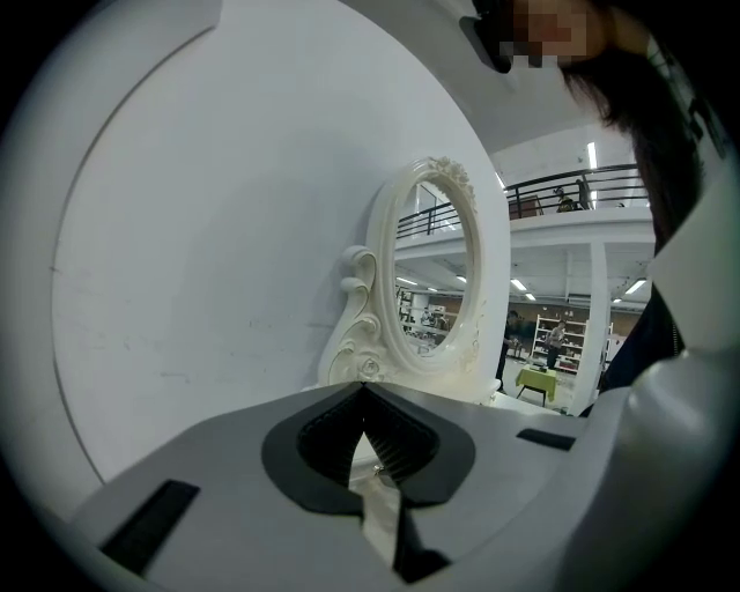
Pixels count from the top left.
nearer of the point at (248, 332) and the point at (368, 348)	The point at (248, 332)
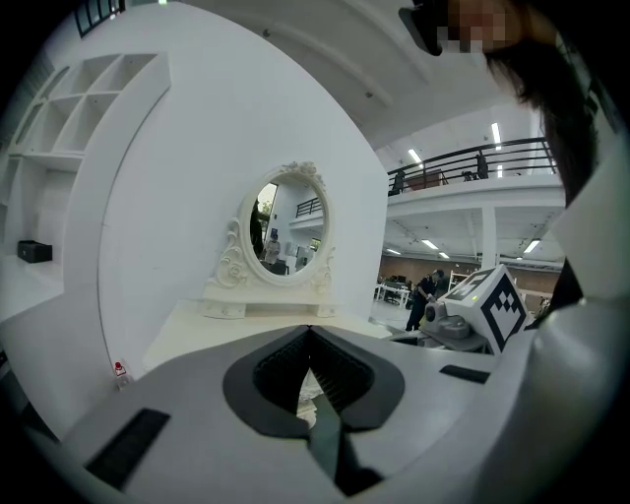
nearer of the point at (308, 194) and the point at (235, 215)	The point at (235, 215)
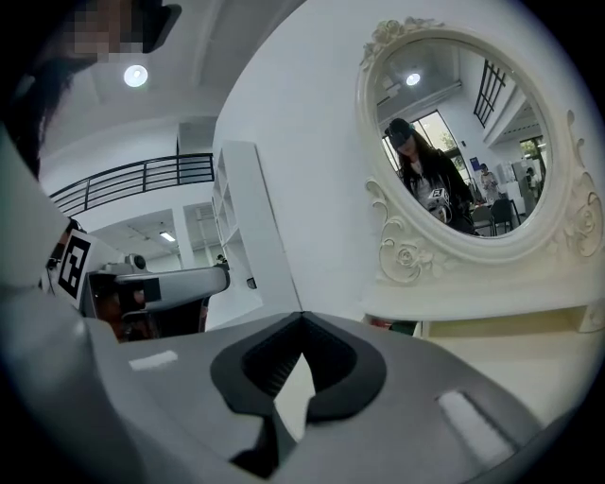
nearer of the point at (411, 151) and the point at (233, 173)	The point at (411, 151)
